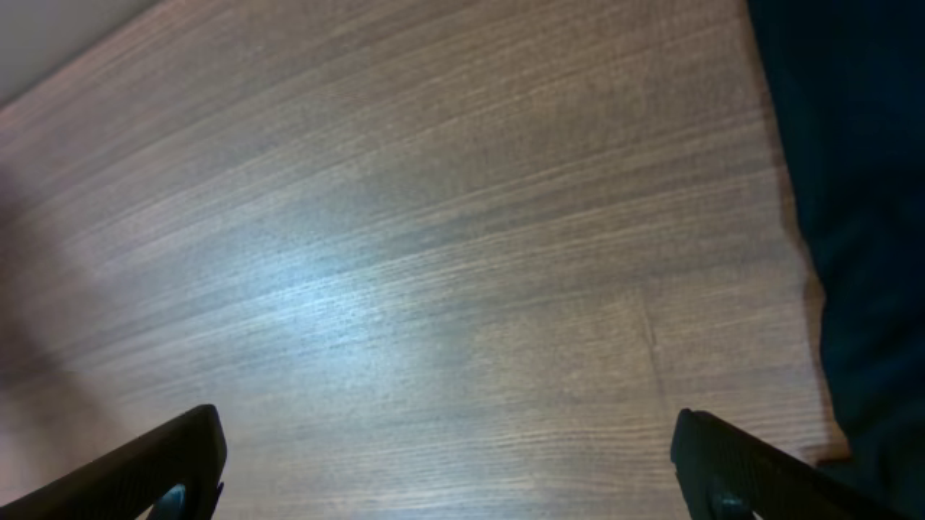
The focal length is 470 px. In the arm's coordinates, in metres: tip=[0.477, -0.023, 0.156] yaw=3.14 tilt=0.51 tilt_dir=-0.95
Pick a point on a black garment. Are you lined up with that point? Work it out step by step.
Black garment: pixel (843, 45)
Going straight down, the gripper lands at: (556, 318)
Offset right in the image ≈ 0.123 m
Offset up in the image ≈ 0.126 m
Image right, in the arm's axes = (cos(yaw), sin(yaw)) = (cos(3.14), sin(3.14)) = (-1.000, 0.002)
Image up, in the arm's axes = (-sin(yaw), cos(yaw)) = (-0.002, -1.000)
Move = offset right × image right + offset up × image up = 0.123 × (-1.000, 0.002) + 0.126 × (-0.002, -1.000) = (-0.123, -0.126) m
Target = tip + move = (0.477, -0.023) + (-0.123, -0.126) = (0.354, -0.149) m
Length of the move = √((-0.123)² + (-0.126)²) = 0.176 m
Lined up (within 0.02 m)? 0.176 ≥ 0.02, so no
